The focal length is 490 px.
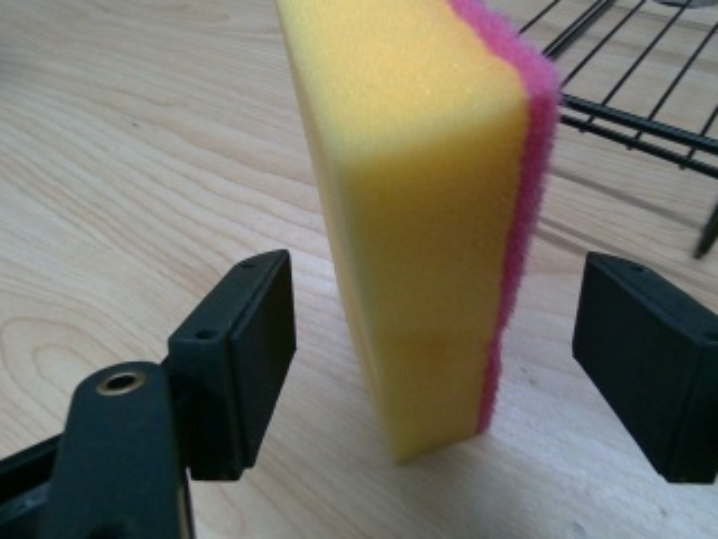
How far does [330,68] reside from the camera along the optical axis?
0.065 metres

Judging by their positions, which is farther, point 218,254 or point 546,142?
point 218,254

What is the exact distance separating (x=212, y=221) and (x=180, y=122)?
83 mm

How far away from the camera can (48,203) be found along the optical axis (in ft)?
0.763

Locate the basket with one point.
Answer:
(707, 124)

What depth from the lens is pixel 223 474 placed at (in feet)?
0.246

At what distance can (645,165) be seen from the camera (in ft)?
0.653

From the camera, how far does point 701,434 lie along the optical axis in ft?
0.224

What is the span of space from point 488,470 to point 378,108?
11.1 cm

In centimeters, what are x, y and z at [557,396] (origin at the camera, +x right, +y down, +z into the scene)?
(6.0, 3.8, 14.3)

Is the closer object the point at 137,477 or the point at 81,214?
the point at 137,477

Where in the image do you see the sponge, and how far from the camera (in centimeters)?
[416, 225], 6.5 centimeters

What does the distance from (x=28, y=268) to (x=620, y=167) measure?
0.249 meters

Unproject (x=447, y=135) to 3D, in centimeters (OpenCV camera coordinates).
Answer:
(1.0, -1.6, 5.7)

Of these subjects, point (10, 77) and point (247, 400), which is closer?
point (247, 400)

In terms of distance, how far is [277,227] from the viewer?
0.667 ft

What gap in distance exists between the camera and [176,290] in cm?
18.9

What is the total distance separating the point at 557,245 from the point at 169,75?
0.807 ft

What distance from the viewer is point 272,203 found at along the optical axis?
21.3 cm
